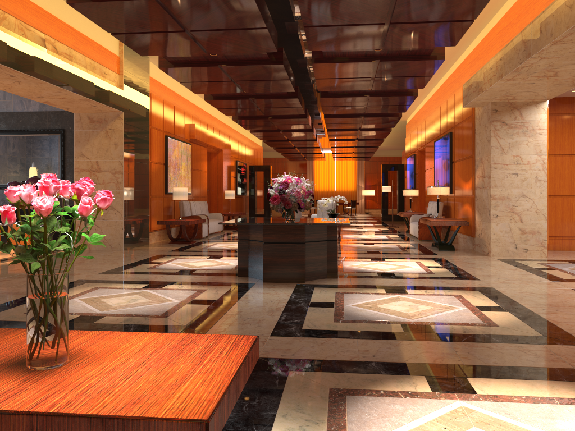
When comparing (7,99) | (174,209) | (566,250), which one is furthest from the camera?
(174,209)

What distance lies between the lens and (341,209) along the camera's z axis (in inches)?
1319

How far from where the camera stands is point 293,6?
810 cm

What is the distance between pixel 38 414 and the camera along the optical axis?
3.94 ft

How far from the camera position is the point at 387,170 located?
21.8 metres

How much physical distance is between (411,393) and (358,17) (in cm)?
477

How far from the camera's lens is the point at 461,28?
6553 millimetres

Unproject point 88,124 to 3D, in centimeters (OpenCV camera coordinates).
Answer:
(-397, -142, 991)

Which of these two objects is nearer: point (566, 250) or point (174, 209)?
point (566, 250)

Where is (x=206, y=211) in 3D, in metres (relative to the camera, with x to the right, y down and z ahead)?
(-2.39, 0.48, 14.74)

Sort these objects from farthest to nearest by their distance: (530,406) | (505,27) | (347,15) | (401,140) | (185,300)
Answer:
(401,140)
(505,27)
(347,15)
(185,300)
(530,406)

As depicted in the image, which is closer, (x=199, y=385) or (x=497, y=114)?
(x=199, y=385)

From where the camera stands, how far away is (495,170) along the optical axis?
28.8 feet

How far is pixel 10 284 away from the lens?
6028 millimetres

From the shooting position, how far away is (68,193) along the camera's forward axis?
5.32ft

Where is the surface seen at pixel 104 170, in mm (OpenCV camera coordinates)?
(-3627, -491, 9874)

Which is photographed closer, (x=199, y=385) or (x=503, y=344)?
(x=199, y=385)

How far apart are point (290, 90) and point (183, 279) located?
5369 mm

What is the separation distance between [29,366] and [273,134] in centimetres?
1635

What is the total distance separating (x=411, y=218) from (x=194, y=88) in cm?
684

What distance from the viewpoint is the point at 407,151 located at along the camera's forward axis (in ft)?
63.7

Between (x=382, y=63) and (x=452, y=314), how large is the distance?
503 cm

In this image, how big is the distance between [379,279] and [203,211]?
8837 millimetres
